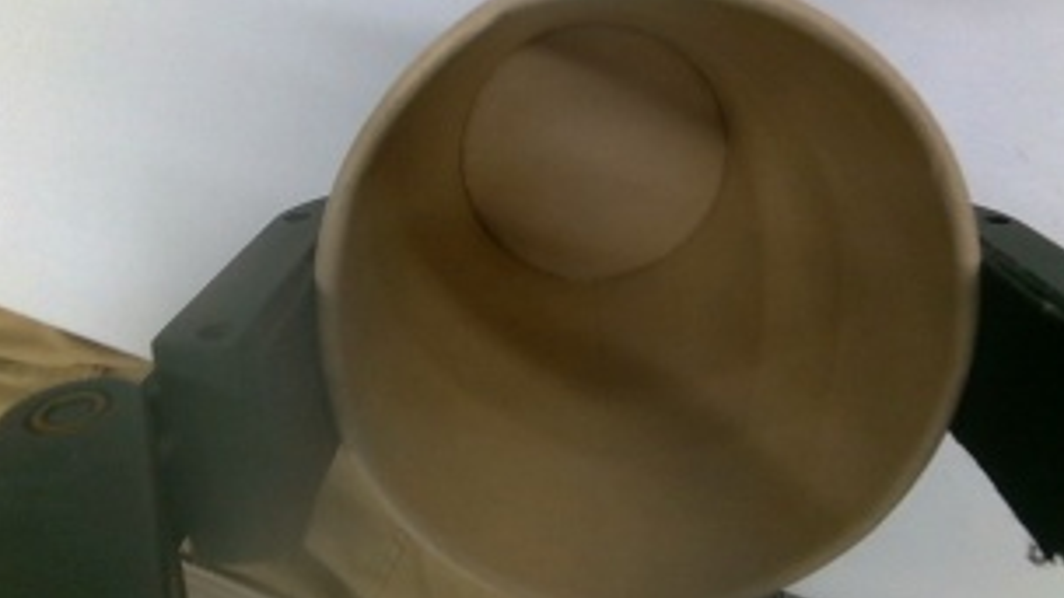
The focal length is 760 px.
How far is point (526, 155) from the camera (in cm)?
14.4
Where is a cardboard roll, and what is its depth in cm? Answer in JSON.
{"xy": [645, 267], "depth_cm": 15.0}
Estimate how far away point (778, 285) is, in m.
0.105
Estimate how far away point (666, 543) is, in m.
0.081
